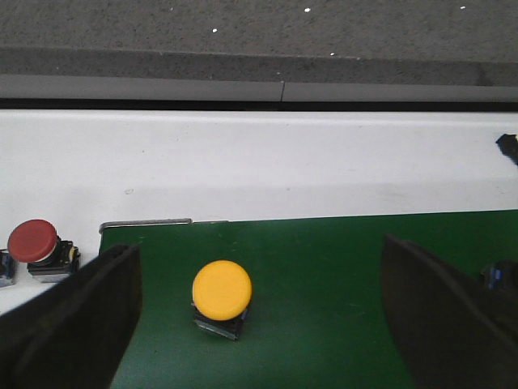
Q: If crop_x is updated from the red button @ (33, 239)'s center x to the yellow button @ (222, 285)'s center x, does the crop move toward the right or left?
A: Right.
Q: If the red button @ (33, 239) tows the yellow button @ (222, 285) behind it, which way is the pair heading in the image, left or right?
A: Left.
